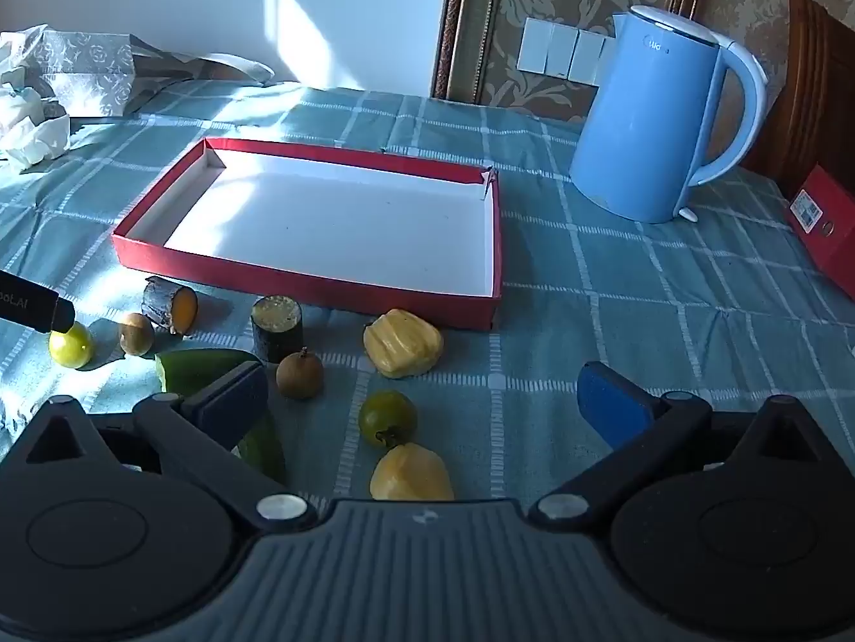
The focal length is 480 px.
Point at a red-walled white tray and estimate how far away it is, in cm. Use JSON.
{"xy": [333, 227], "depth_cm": 42.5}
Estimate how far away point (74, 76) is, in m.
0.52
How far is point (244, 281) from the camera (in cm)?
34.2
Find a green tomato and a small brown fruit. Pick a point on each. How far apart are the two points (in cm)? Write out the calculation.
Green tomato: pixel (69, 349), depth ≈ 25.6 cm
Small brown fruit: pixel (301, 372), depth ≈ 28.2 cm
Gap in the image plane ≈ 16.5 cm
Depth gap = 28.2 - 25.6 = 2.6 cm
Straight-line distance = √(gap in the image plane² + depth gap²) = √(16.5² + 2.6²) = 16.7 cm
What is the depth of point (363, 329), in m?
0.34
